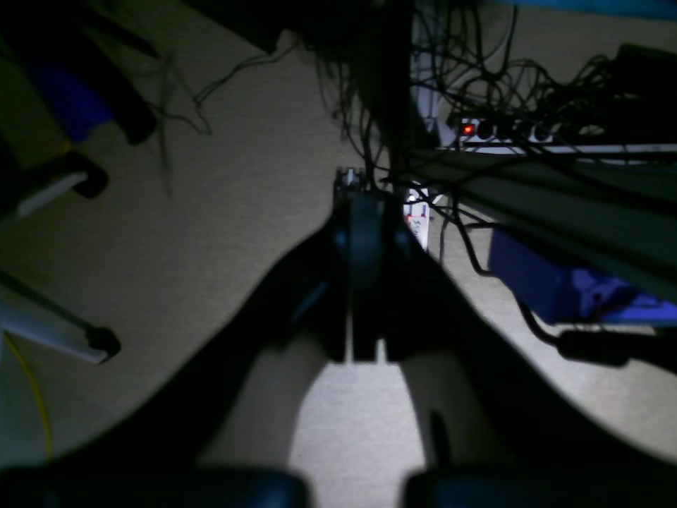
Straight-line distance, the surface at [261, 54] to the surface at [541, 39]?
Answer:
It comes to 59.0 centimetres.
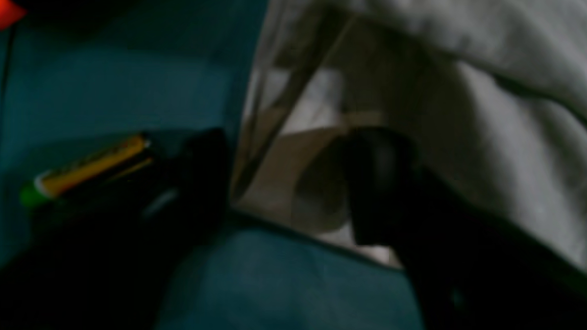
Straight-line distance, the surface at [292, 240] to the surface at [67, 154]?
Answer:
It comes to 9.9 centimetres.
